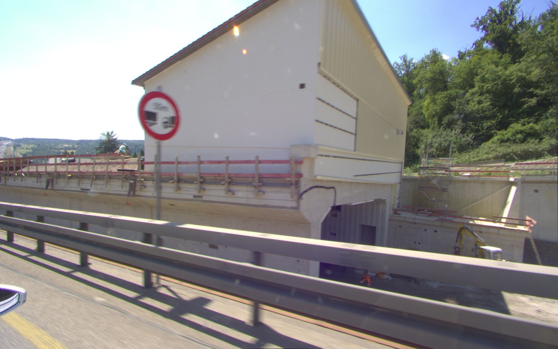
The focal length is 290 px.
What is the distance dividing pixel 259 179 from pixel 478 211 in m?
26.1

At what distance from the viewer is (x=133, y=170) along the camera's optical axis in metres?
15.4

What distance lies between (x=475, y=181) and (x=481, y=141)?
110ft

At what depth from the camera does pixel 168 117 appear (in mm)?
4443

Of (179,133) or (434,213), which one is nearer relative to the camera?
(179,133)

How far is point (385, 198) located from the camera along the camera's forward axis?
2458 cm

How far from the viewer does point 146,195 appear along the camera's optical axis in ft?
48.9

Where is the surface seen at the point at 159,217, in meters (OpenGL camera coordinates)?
(-6.78, -2.02, -16.15)

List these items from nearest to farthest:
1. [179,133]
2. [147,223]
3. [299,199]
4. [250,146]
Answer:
[179,133]
[299,199]
[250,146]
[147,223]

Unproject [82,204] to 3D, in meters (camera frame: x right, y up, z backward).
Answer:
(-14.40, -1.77, -20.86)

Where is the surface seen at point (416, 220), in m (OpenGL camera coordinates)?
(12.36, -3.54, -25.72)

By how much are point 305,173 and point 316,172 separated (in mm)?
597

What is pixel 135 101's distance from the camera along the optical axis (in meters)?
4.00

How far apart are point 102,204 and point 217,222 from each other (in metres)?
10.5

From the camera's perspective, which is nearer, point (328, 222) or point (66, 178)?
point (66, 178)

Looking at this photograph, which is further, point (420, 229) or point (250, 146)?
point (420, 229)

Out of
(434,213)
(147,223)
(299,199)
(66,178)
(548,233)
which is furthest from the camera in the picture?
(434,213)

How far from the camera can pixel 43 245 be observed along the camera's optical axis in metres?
6.29

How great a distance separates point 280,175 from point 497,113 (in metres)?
60.7

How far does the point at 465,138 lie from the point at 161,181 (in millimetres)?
55678

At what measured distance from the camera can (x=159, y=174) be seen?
14179 mm

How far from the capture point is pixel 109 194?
16.8m

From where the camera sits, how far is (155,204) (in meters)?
15.7
